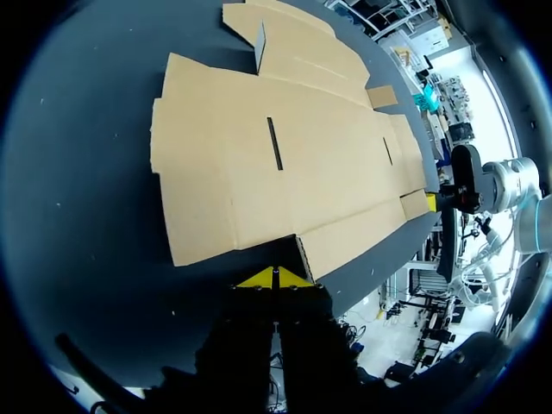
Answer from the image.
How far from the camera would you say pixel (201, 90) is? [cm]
9.9 centimetres.
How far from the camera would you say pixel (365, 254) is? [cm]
16.8 centimetres.
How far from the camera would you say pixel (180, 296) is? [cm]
8.7 centimetres.
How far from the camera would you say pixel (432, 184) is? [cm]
37.4 centimetres.
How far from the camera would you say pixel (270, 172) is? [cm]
12.4 centimetres.
